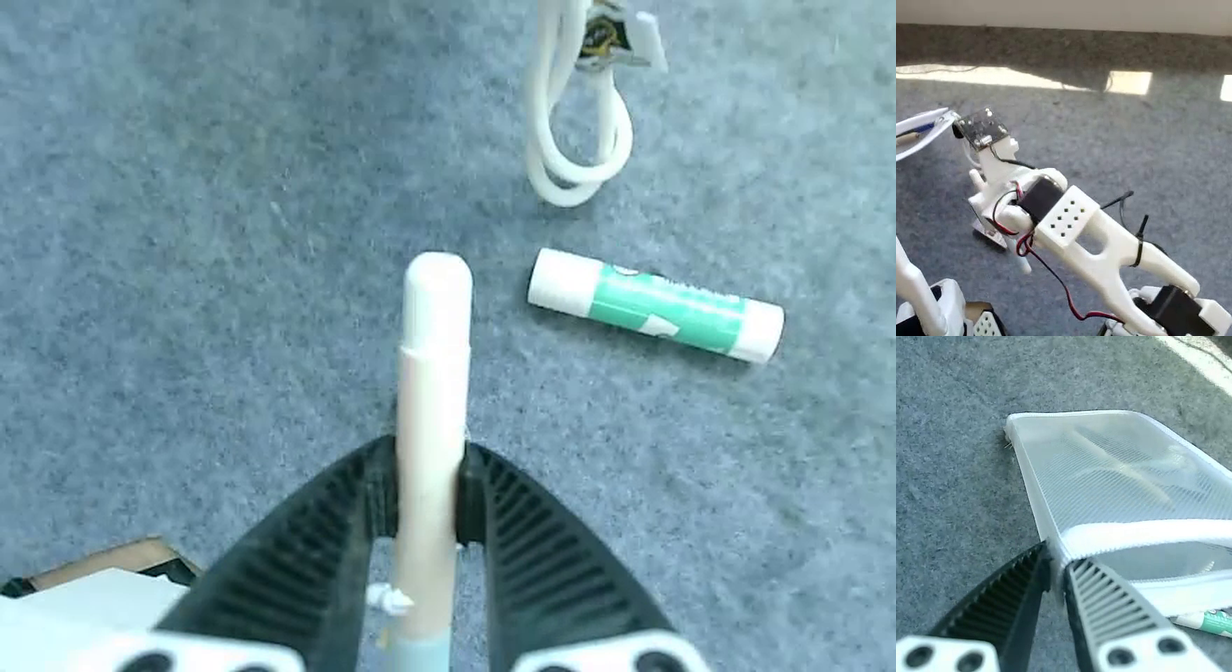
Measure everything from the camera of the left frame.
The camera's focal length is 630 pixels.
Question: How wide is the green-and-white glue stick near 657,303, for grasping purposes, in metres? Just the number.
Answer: 0.020

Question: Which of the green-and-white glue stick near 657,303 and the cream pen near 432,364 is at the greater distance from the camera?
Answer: green-and-white glue stick

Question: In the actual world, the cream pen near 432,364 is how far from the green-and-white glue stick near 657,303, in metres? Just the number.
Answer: 0.125

